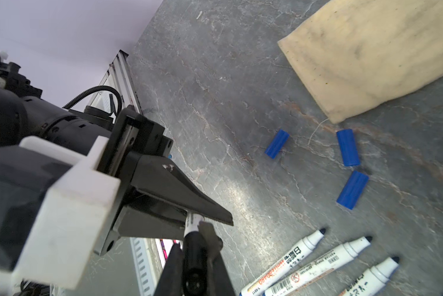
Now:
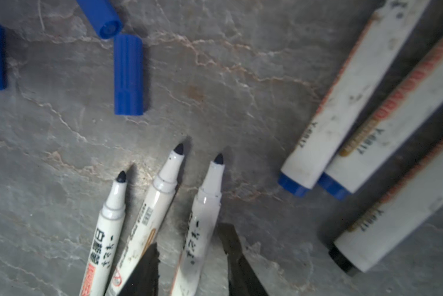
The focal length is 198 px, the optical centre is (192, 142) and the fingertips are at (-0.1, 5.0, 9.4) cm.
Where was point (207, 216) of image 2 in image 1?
[375, 284]
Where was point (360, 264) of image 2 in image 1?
out of view
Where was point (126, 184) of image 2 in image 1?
[323, 236]
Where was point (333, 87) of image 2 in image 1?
out of view
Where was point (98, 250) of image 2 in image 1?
[292, 257]
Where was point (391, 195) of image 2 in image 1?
out of view
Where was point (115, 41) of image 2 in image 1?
[354, 173]
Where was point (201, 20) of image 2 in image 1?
[413, 184]
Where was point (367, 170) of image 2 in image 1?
out of view
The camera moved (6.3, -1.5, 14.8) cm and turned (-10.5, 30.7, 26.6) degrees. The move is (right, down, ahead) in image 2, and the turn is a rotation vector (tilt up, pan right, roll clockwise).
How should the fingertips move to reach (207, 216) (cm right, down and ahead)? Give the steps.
Same point in image 1: (375, 284)
Lens distortion: small, but non-square pixels can throw off triangulation
Depth by eye ~ 9.5 cm
Right of the camera ~ 0.7 cm
Down from the camera ~ 3.3 cm
From the fingertips = (right, down, depth) - fingertips = (0.7, 3.3, 9.5) - (-0.1, 5.0, 9.4) = (0.8, -1.7, 0.1) cm
Between the fingers? maybe
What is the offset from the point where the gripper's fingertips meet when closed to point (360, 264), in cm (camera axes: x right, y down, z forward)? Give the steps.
Same point in image 1: out of view, so can't triangulate
Depth by eye ~ 8.5 cm
Right of the camera ~ 7.2 cm
Down from the camera ~ 5.0 cm
From the fingertips = (right, down, depth) - fingertips = (7.2, 5.0, 8.5) - (-0.1, 5.0, 9.4) = (7.3, 0.0, -0.9) cm
Between the fingers? no
